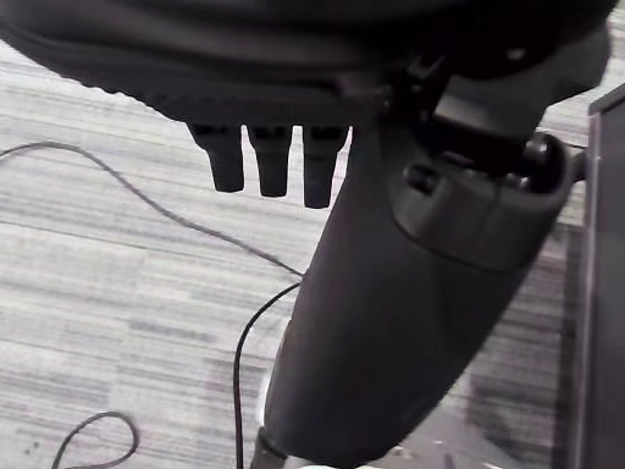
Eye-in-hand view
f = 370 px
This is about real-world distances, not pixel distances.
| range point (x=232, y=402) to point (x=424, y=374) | 24 inches. |
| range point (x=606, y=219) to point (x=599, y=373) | 6 inches. |
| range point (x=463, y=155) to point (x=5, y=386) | 33 inches. |
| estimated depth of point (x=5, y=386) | 25 inches. |
